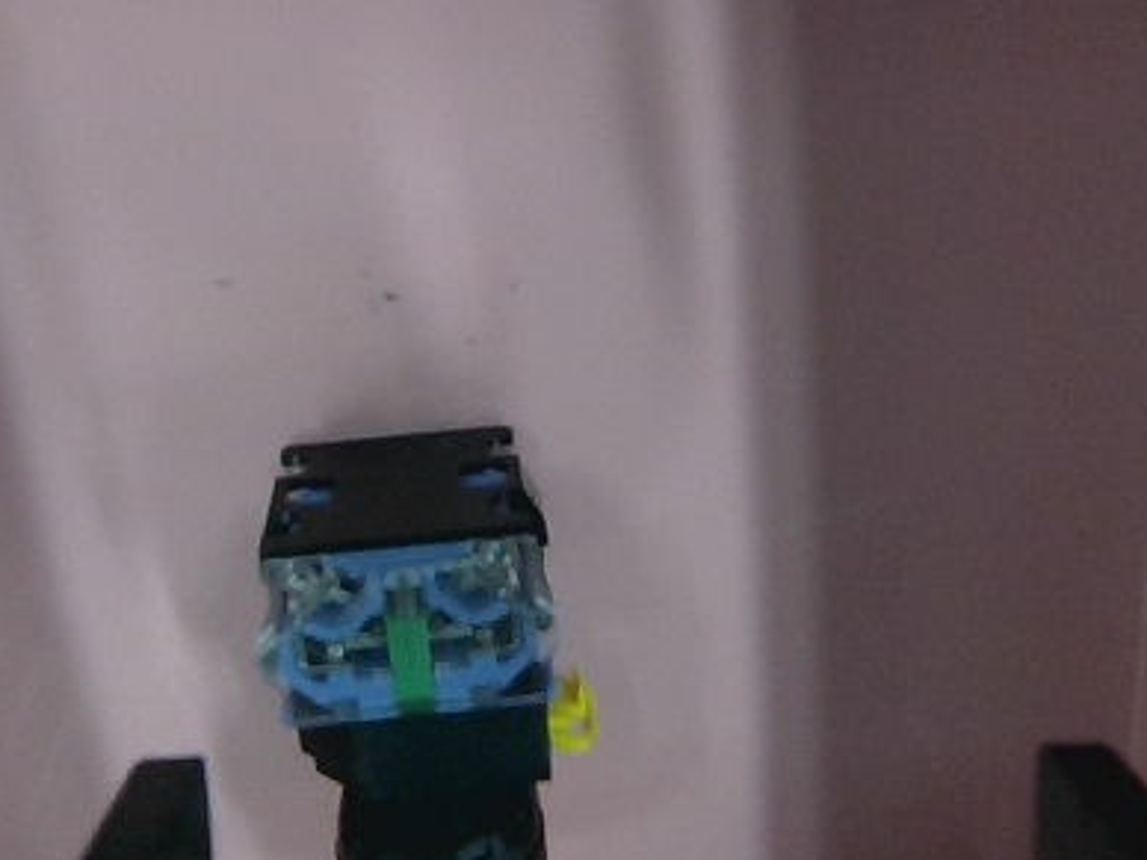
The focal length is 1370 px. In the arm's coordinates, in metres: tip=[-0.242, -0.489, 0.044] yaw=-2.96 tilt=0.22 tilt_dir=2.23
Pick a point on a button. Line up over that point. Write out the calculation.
Button: pixel (412, 728)
Where the gripper would land: (565, 601)
Gap right in the picture: about -0.023 m
Gap up in the picture: about 0.001 m
Picture right, in the arm's axes = (cos(yaw), sin(yaw)) = (cos(-2.96), sin(-2.96)) = (-0.984, -0.181)
Picture up, in the arm's axes = (-sin(yaw), cos(yaw)) = (0.181, -0.984)
Move = gap right * picture right + gap up * picture up = -0.023 * (-0.984, -0.181) + 0.001 * (0.181, -0.984) = (0.023, 0.003) m
Goal = tip + move = (-0.242, -0.489) + (0.023, 0.003) = (-0.219, -0.486) m
Distance to move = sqrt(0.023^2 + 0.003^2) = 0.023 m
Already lined up (within 0.02 m)? 0.023 >= 0.02, so no
